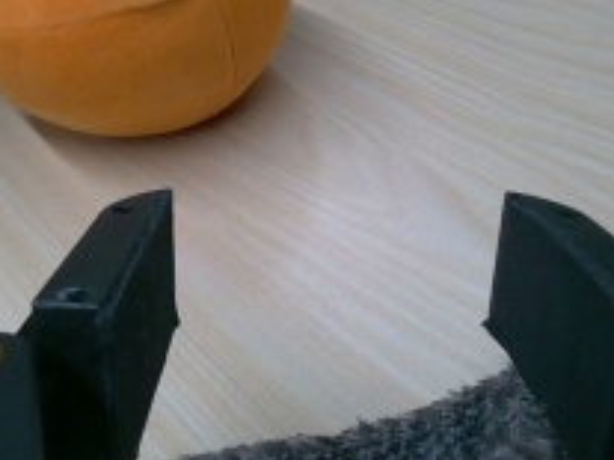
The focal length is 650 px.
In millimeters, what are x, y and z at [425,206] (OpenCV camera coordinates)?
(39, -8, 219)

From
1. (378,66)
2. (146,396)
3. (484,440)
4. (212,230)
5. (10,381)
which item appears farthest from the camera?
(378,66)

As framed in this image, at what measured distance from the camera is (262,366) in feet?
0.606

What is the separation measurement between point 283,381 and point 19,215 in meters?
0.123

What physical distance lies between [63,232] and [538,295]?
0.180 m

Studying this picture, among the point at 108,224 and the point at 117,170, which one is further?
the point at 117,170

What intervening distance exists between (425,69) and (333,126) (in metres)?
0.051

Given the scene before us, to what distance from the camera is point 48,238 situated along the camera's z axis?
8.87 inches

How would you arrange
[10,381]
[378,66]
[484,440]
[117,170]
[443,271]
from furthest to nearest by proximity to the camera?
1. [378,66]
2. [117,170]
3. [443,271]
4. [484,440]
5. [10,381]

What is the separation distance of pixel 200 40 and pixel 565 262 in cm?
15.4

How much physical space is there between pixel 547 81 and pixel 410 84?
5.3 centimetres

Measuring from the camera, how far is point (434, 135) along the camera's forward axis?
0.794 ft

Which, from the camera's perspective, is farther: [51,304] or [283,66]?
[283,66]

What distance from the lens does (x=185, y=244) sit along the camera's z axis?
0.714 feet

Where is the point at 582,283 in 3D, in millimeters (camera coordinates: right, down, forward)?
(34, 6, 81)

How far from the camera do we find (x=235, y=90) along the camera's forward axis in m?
0.235

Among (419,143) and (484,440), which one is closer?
(484,440)

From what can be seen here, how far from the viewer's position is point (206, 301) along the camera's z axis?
20.1cm

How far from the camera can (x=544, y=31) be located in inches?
10.99

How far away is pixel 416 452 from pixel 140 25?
146 millimetres

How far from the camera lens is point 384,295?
19.7cm

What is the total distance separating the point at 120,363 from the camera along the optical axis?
0.244ft

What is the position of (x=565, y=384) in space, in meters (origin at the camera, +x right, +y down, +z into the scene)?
(0.033, 0.020, 0.086)
